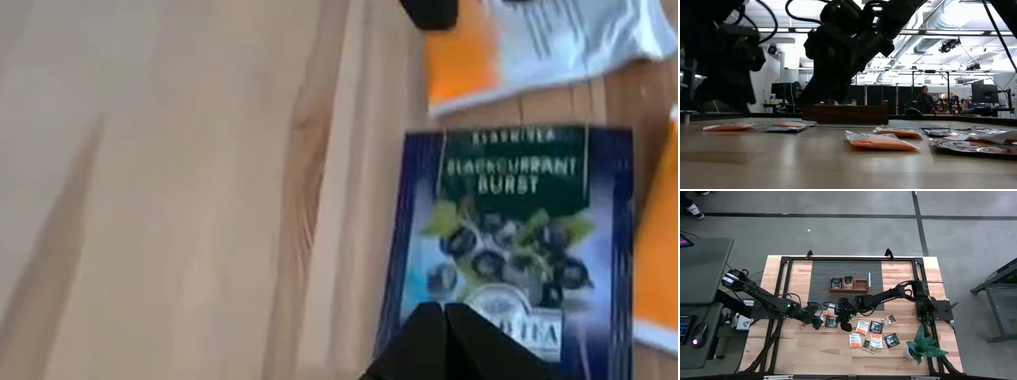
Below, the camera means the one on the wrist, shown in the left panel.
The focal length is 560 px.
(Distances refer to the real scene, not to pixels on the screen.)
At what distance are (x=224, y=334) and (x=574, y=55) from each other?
0.14m

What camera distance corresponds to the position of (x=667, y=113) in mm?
147

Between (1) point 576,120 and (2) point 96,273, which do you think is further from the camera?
(2) point 96,273

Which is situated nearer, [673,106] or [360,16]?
[673,106]

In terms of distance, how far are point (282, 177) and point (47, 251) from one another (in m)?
0.10

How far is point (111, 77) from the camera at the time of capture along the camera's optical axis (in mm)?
253

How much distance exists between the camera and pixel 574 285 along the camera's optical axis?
13.3cm

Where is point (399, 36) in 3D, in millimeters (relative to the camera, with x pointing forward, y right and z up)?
(198, 22, 54)

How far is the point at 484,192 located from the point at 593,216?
0.03 metres

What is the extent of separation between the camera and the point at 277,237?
0.18 metres

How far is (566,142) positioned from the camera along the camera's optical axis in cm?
15.2

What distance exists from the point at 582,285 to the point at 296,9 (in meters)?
0.15

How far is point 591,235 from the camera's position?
13.7 cm

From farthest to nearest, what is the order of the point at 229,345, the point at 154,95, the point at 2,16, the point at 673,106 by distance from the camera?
the point at 2,16, the point at 154,95, the point at 229,345, the point at 673,106

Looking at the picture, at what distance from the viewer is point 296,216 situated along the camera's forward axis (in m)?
0.18

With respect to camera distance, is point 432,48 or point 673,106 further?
point 432,48

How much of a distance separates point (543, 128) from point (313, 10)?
108 mm

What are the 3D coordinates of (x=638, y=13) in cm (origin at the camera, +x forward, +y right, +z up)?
(16.3, 9.1, 5.4)

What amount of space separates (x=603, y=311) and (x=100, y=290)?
0.17m

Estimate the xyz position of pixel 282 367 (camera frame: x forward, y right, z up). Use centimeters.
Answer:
(16.0, -1.6, -5.2)

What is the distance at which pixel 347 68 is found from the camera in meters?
0.20

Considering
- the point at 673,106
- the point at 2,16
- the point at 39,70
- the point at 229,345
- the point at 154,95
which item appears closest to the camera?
the point at 673,106

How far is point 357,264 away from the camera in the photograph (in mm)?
165
